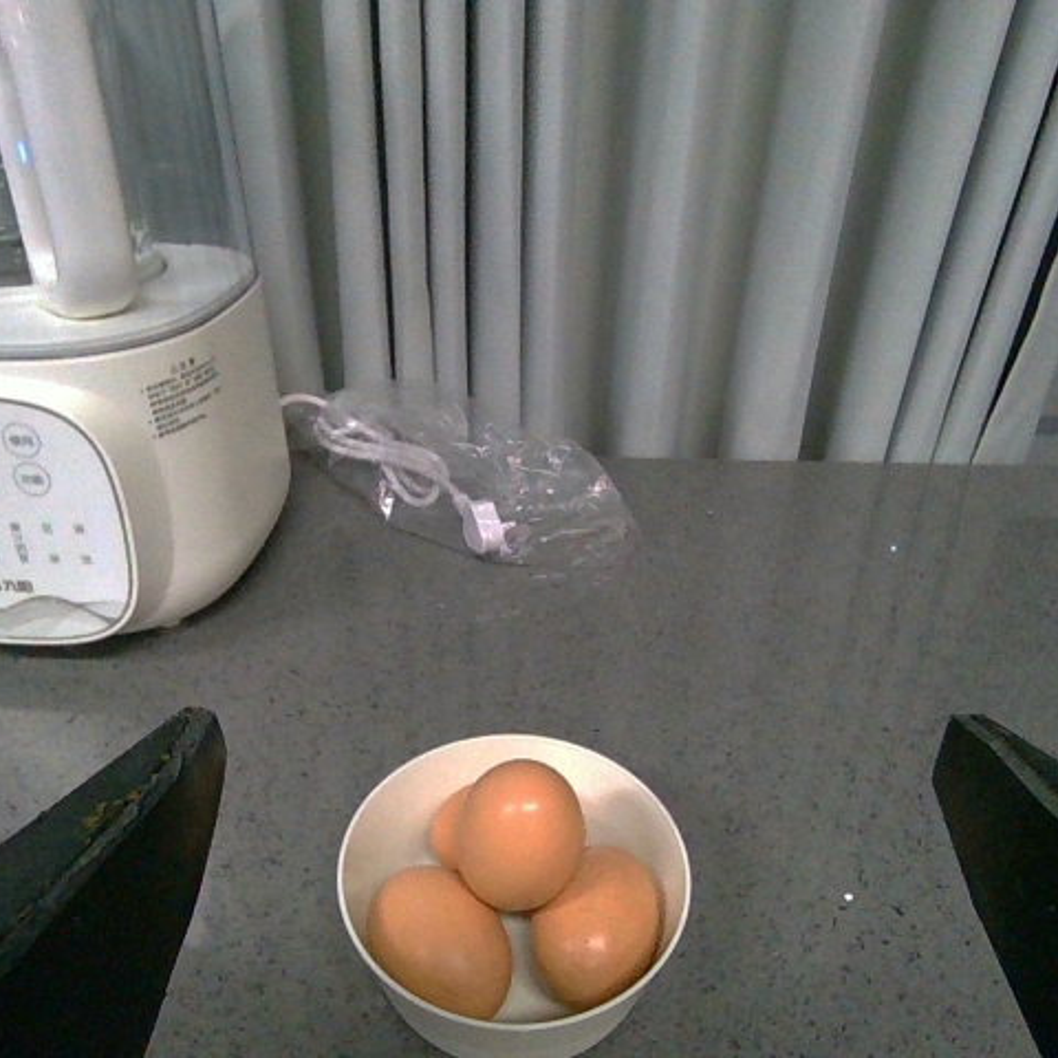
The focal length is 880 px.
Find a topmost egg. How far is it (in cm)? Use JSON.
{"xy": [521, 834], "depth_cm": 27.4}
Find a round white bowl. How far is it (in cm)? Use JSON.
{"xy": [640, 821], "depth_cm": 32.1}
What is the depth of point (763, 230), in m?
0.614
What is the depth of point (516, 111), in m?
0.546
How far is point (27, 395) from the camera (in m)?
0.365
